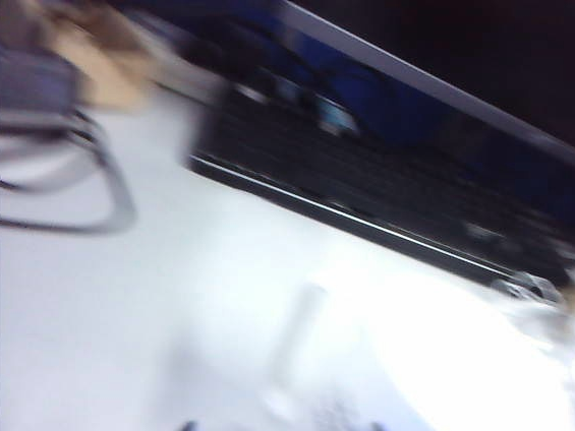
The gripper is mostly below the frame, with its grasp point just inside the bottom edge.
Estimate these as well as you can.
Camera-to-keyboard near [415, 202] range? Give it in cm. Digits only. 46.7
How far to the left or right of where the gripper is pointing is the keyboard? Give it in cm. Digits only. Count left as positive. -9.4
